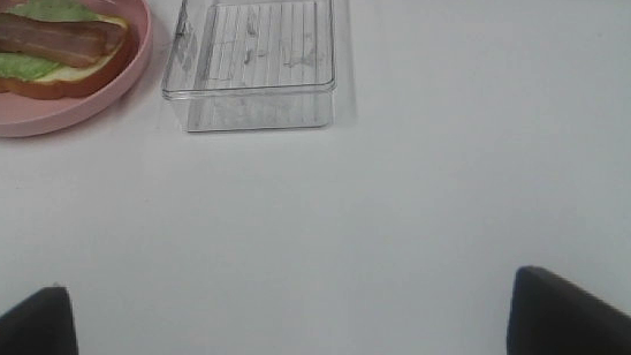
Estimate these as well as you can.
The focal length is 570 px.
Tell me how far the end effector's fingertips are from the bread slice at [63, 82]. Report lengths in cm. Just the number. 42.2
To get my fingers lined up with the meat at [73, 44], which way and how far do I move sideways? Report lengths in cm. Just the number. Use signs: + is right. -17.2
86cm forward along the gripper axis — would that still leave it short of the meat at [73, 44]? no
